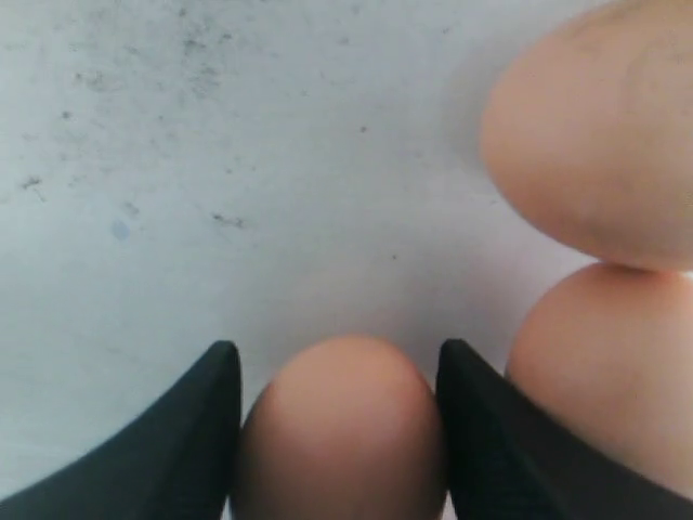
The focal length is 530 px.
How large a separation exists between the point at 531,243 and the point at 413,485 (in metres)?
0.056

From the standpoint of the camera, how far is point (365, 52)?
10.6 centimetres

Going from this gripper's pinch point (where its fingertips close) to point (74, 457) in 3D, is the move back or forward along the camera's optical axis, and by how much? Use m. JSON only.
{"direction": "forward", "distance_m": 0.022}

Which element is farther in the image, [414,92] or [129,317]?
[129,317]

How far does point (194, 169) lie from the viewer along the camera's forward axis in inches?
4.56

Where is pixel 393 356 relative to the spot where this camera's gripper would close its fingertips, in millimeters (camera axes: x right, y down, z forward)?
(10, -8, -14)

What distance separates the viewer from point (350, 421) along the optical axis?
9.4cm

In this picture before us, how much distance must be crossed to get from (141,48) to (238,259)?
48 mm

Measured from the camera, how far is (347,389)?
0.322 ft

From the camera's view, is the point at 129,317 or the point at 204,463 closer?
the point at 204,463

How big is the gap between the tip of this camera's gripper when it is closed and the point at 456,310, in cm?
3.0

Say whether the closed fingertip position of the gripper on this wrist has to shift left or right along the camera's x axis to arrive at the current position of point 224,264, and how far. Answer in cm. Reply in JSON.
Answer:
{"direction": "left", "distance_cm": 2.7}

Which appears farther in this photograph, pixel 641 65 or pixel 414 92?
pixel 414 92

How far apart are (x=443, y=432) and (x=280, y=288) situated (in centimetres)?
4.7

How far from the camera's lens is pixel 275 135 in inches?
4.43

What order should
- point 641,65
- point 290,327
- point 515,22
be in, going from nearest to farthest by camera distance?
point 641,65 < point 515,22 < point 290,327

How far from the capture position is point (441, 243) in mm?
118

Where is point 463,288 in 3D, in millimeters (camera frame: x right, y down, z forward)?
(27, 12, 121)

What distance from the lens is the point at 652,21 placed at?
0.075 metres

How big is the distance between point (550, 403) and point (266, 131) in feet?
0.244

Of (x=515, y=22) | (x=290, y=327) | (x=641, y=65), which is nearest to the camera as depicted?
(x=641, y=65)

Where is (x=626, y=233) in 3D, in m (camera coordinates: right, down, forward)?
(0.040, -0.001, 0.077)

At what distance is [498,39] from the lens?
10.4cm

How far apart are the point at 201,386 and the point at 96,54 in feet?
0.228

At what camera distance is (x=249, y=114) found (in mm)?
111

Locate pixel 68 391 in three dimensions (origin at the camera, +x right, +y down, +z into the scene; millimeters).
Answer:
(-70, 39, 136)
